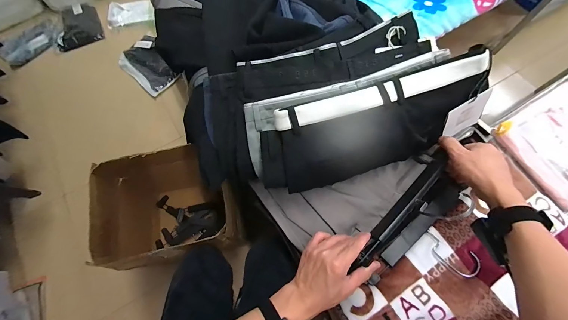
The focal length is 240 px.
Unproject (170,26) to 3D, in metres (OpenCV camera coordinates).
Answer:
(-0.316, -0.370, 0.674)

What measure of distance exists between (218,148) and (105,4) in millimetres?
1884

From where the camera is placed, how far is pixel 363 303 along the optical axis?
430mm

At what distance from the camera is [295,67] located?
44.6 centimetres

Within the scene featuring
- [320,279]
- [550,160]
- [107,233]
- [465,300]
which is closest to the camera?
[320,279]

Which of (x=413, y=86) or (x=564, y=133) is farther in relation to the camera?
(x=564, y=133)

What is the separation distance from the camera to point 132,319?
1.056 meters

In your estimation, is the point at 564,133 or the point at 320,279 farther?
the point at 564,133

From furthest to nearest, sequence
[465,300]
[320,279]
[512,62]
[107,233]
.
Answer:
[512,62]
[107,233]
[465,300]
[320,279]

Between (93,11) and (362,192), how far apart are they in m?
2.115

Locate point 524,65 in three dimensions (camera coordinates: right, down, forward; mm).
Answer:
(1413, -551, 1422)

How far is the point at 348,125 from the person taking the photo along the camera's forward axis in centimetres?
42.1

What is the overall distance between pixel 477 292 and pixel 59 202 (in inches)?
66.23

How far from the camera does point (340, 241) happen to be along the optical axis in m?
0.414

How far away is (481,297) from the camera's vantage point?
419mm

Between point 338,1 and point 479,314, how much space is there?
0.778 metres

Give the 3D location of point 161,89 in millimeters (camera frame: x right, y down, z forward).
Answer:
(-693, -398, 1378)

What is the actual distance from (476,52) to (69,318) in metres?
1.657

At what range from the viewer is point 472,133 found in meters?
0.501

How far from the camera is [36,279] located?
1154mm

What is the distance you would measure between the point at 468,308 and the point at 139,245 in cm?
104.6

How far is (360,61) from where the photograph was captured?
1.473ft

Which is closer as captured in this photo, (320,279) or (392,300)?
(320,279)
